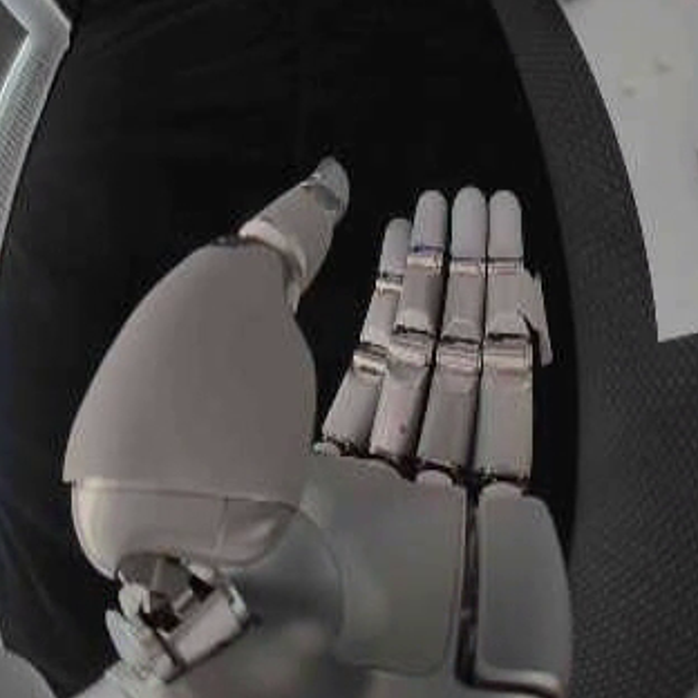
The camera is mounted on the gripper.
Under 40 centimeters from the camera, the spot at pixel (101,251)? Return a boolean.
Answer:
False
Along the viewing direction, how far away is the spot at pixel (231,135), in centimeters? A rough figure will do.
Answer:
58
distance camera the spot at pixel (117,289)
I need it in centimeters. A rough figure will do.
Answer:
60
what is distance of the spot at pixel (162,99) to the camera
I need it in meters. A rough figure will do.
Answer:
0.62
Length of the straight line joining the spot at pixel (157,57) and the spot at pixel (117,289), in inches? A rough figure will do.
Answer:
25
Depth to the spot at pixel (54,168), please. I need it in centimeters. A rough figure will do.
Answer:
65
